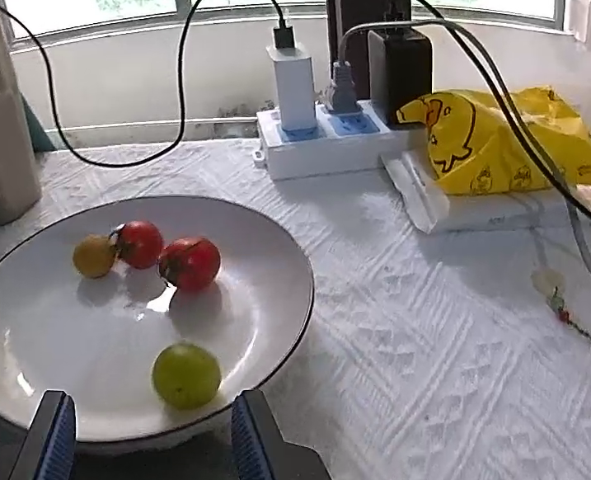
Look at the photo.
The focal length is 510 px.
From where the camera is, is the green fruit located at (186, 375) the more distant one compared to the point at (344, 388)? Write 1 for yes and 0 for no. 0
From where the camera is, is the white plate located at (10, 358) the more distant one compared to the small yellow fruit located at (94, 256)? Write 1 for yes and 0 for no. 0
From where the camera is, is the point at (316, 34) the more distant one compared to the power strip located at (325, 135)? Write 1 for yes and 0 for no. 1
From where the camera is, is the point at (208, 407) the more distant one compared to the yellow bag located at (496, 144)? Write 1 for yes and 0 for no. 0
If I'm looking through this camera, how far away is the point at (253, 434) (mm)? Roughly 101 mm.
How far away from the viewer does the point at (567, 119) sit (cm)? Roughly 31.7 cm.
